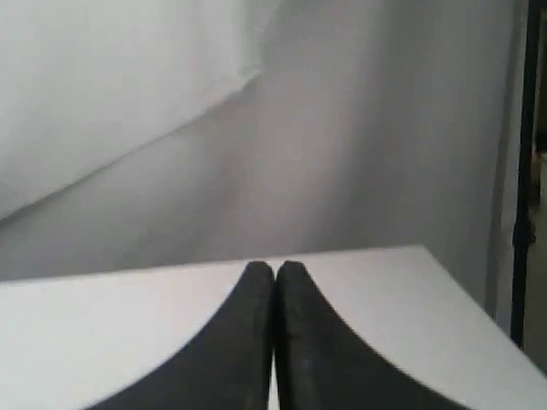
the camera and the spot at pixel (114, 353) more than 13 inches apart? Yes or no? yes
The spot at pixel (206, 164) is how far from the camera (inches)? 34.9 inches
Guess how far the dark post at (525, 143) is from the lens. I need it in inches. 37.1 inches
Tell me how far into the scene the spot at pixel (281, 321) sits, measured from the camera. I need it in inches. 3.7 inches
